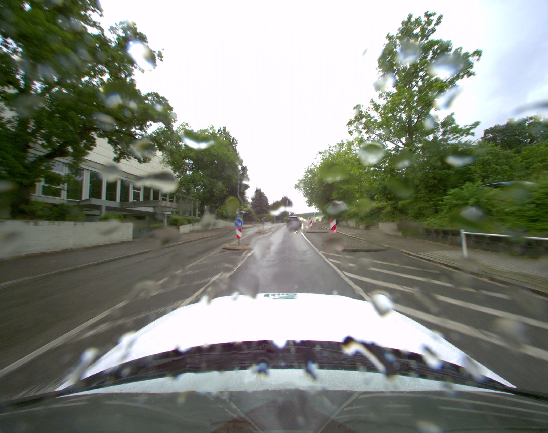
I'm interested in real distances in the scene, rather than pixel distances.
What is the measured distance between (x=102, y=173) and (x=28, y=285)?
1929cm

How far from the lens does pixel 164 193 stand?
28842 mm

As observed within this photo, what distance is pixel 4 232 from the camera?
7.72m

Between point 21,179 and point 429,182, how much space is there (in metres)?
19.2

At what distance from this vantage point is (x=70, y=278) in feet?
18.6

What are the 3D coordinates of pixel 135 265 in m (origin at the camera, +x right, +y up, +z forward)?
(-4.70, -1.65, 6.76)

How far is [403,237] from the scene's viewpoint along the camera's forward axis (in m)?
11.1

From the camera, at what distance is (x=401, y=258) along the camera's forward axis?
22.8 feet

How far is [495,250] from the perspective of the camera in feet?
22.1

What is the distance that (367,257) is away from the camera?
23.8 feet

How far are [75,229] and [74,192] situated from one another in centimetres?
1702

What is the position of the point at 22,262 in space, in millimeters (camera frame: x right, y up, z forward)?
(-9019, -1643, 7253)

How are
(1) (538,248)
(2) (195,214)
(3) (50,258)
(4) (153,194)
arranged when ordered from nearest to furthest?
(1) (538,248) < (3) (50,258) < (4) (153,194) < (2) (195,214)

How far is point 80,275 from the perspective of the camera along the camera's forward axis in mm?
5738

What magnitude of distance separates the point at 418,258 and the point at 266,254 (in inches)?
213

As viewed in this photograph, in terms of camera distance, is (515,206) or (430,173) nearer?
(515,206)

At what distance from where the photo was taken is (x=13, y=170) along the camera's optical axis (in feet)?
25.9

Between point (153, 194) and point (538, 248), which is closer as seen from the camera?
point (538, 248)

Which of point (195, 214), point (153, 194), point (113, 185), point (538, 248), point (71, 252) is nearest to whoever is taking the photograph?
point (538, 248)

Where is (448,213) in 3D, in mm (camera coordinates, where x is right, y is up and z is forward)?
(8174, 76, 9802)

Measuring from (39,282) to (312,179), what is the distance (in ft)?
118

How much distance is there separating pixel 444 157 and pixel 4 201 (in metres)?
28.2

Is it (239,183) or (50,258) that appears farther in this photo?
(239,183)
